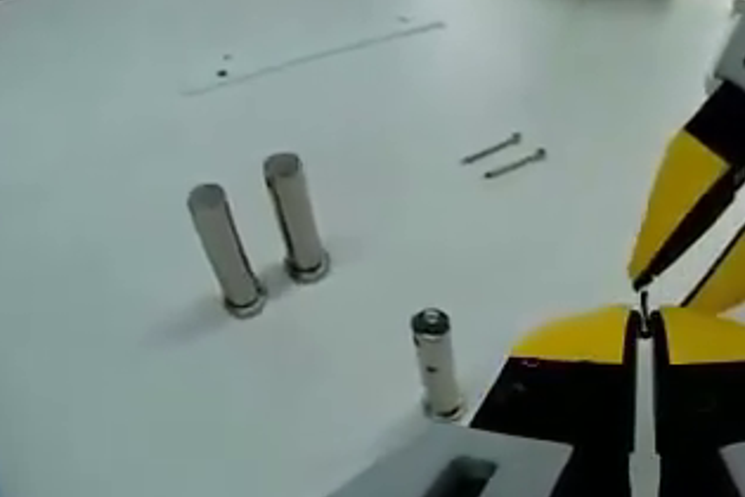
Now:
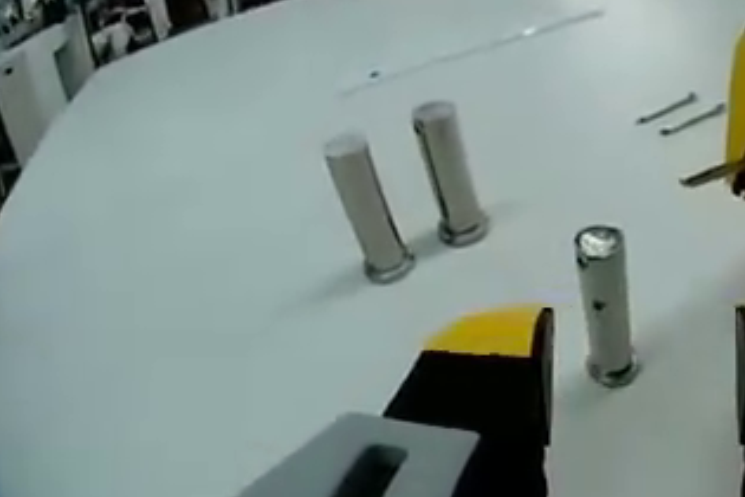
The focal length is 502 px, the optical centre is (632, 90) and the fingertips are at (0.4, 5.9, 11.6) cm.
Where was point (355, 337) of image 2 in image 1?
[215, 374]
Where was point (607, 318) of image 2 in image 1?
[438, 378]
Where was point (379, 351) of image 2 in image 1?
[243, 386]
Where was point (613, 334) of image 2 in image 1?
[443, 388]
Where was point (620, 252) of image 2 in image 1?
[447, 330]
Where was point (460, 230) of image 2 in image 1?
[305, 268]
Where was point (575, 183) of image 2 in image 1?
[409, 224]
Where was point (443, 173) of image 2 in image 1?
[290, 219]
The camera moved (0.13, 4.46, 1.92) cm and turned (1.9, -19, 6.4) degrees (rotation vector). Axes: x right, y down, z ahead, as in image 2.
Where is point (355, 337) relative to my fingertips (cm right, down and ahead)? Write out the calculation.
Match in image 1: (215, 374)
Lens distortion: too large to triangulate
Depth ~ 16.2 cm
Right of the camera ~ -11.2 cm
Down from the camera ~ 10.0 cm
Offset = (right, down, depth) - fingertips = (-11.2, 10.0, 16.2) - (0.4, 5.9, 11.6) = (-11.6, 4.1, 4.6) cm
Would closing now pinch that exact spot? no
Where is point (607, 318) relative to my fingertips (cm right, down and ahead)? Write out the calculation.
Match in image 1: (438, 378)
Lens distortion: too large to triangulate
Depth ~ 13.7 cm
Right of the camera ~ -0.7 cm
Down from the camera ~ 6.7 cm
Offset = (right, down, depth) - fingertips = (-0.7, 6.7, 13.7) - (0.4, 5.9, 11.6) = (-1.1, 0.8, 2.1) cm
Would closing now pinch that exact spot? no
